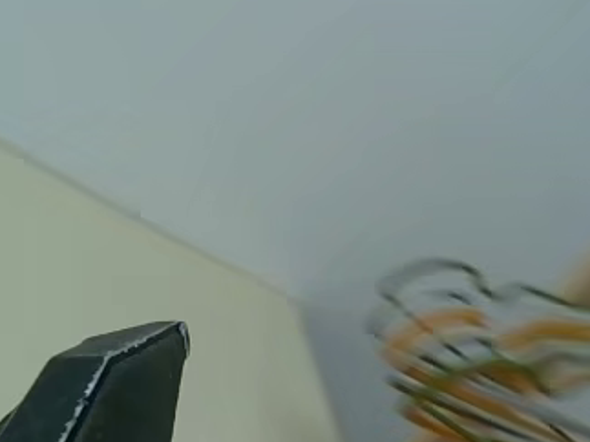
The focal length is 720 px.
Question: How far is the spot at pixel 269,278 from where the picture was taken?
Answer: About 70.8 centimetres

Question: is the camera less than 130 centimetres away from the spot at pixel 203,258
(Y/N)
Answer: Y

Question: What's the z-distance of the spot at pixel 57,163 from the camera?
Answer: About 62.9 centimetres

Question: Less than 100 centimetres between the lens and the spot at pixel 53,174? (Y/N)
Answer: Y

Question: What's the camera's distance to the spot at pixel 209,265?
Answer: About 72.0 centimetres

